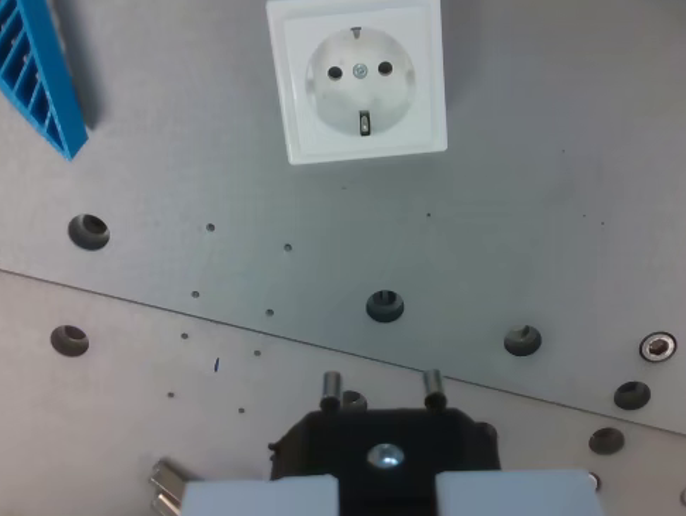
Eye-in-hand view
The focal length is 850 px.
Now find how far the point at 493,413 is from the grey plate @ 589,173.
A: 0.136 m B: 0.075 m C: 0.248 m
A
the depth at the point at 480,71?
A: 0.174 m B: 0.729 m C: 0.085 m D: 0.356 m
D
Tell me the distance from the camera to the grey plate @ 589,173.
A: 0.185 m B: 0.376 m
B
Which sits closer to the camera, the point at 321,4 or the point at 429,331, in this frame?
A: the point at 429,331 B: the point at 321,4
B
Which one is closer up, the point at 493,413 or the point at 422,125?
A: the point at 493,413 B: the point at 422,125
B
How far off is the point at 429,331 from the point at 321,4?
A: 0.177 m B: 0.288 m C: 0.769 m D: 0.471 m
A
How far from the camera would you say the point at 356,103 is?
A: 0.329 m B: 0.231 m
A
